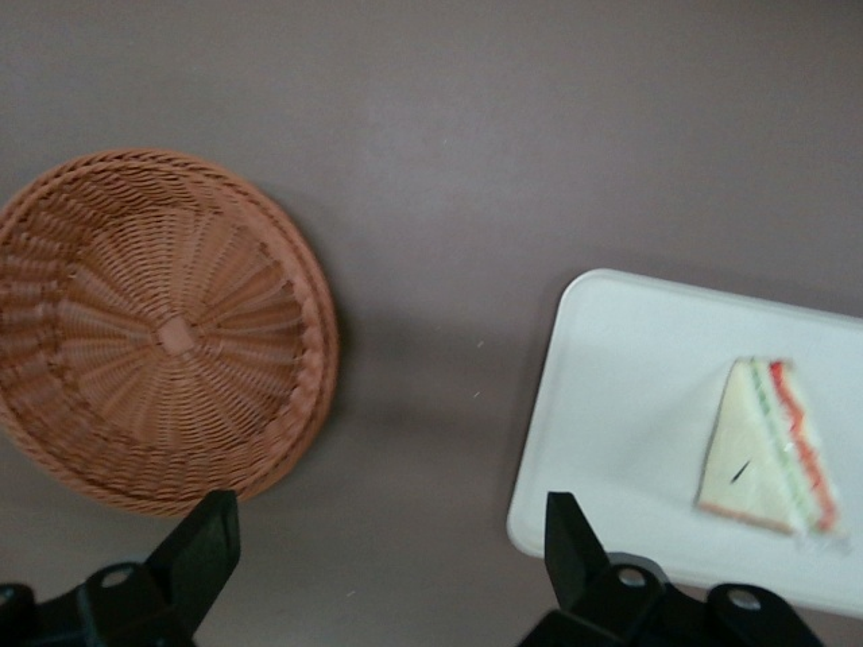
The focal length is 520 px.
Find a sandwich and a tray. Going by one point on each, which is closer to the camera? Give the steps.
Sandwich: pixel (771, 449), depth ≈ 40.1 cm
Tray: pixel (607, 406), depth ≈ 46.2 cm
Depths: 40.1 < 46.2
Answer: sandwich
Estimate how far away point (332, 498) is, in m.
0.485
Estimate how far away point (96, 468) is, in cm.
43.9
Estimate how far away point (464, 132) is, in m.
0.427
